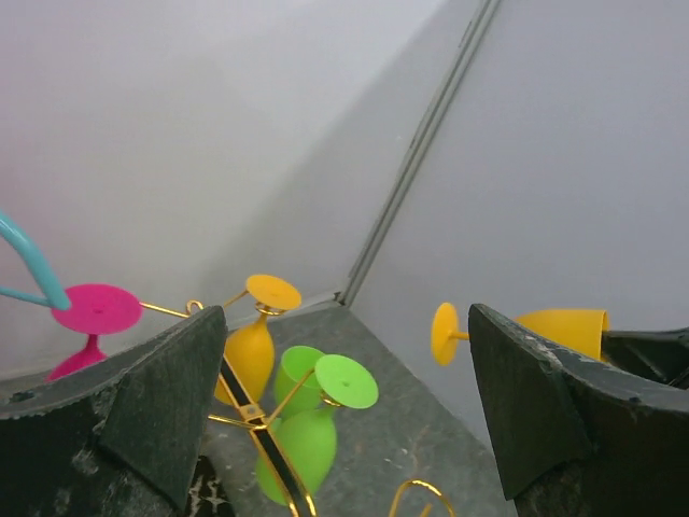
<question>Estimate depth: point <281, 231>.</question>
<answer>31.7 inches</answer>
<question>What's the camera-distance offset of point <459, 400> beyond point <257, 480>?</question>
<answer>13.6 inches</answer>
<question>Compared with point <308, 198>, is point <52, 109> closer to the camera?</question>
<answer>yep</answer>
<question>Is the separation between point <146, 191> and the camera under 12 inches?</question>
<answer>nope</answer>
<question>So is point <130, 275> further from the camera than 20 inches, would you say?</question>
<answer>yep</answer>
